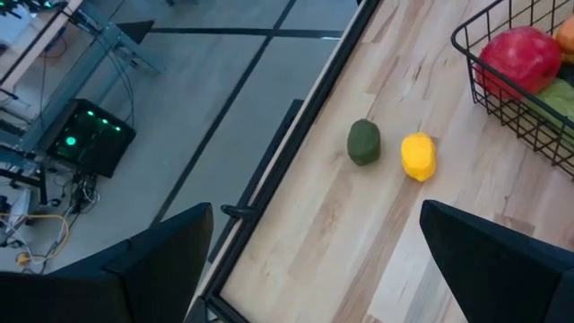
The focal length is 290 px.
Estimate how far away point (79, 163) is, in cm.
236.1
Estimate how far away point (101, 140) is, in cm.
244.7
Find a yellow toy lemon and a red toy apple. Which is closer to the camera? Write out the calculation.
Yellow toy lemon: pixel (417, 146), depth ≈ 40.0 cm
Red toy apple: pixel (521, 53), depth ≈ 34.8 cm
Compare the depths: 34.8 < 40.0
Closer to the camera: red toy apple
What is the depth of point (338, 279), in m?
0.416
